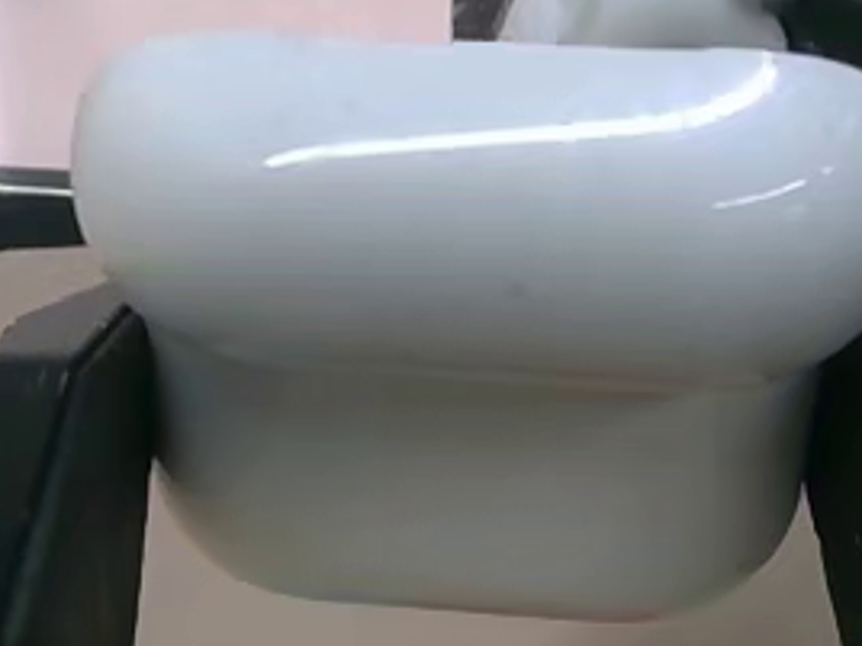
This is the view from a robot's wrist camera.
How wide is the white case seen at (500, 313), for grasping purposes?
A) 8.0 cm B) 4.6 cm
B
